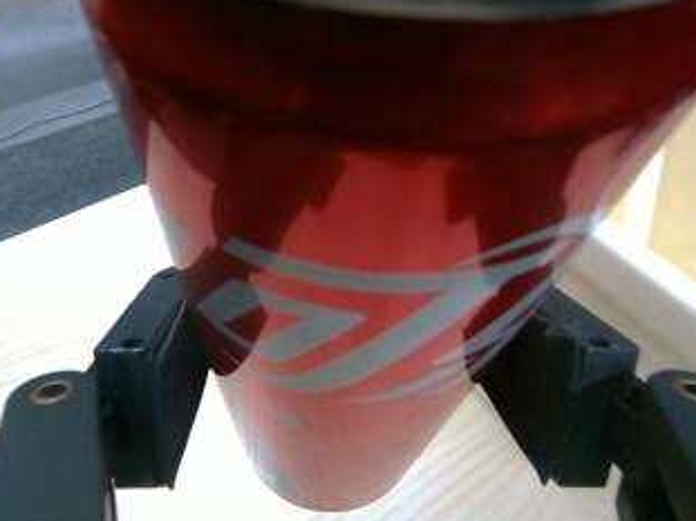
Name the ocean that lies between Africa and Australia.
The Indian Ocean lies between Africa and Australia.
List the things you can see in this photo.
Red can, black gripper fingers, light wooden surface, dark grey floor, thin cable
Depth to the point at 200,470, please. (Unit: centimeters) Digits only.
24.6
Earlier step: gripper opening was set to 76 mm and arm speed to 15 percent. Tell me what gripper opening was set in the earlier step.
The gripper opening was set to 76 mm.
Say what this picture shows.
A red can with a silver-grey design is between the black fingers of a gripper, above a light wooden surface.
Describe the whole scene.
A shiny red can with silver-grey markings fills most of the view, with a black gripper finger on each side. Below it is a pale, wood-grained surface. A dark grey floor area with a thin cable is visible at the upper left.
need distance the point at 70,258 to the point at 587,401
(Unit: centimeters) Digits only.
33.6
